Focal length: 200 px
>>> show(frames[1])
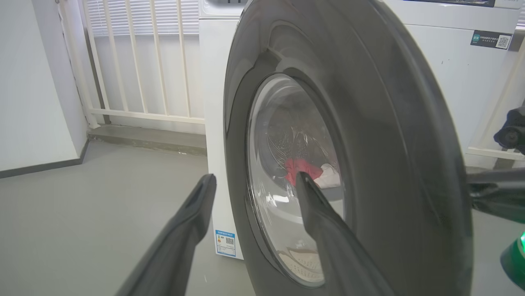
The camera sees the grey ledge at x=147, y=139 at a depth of 1.383 metres.
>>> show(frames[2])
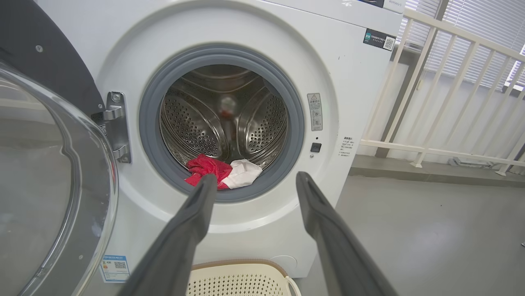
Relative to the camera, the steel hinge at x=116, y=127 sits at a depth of 0.345 metres.
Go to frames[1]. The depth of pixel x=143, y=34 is 1.096 metres.
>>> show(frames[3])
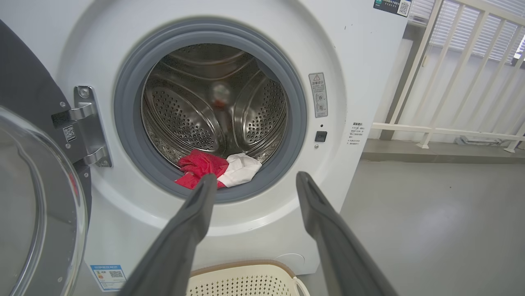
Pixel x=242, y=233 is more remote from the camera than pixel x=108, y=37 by 0.180 metres.
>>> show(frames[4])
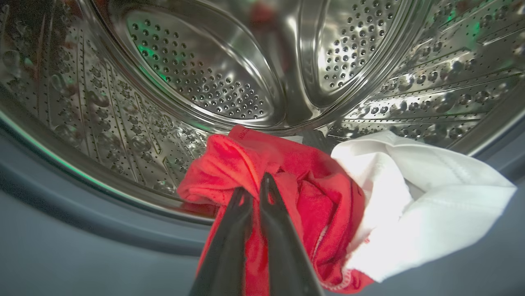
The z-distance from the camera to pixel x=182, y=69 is 0.343 metres.
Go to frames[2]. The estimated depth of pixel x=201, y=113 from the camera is 0.726 metres.
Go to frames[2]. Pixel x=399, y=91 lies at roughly 1.385 metres from the camera.
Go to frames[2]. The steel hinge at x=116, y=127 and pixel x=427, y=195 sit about 1.640 metres from each other.
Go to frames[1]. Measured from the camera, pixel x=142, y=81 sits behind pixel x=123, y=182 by 0.193 metres.
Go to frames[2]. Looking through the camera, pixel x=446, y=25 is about 1.177 metres away.
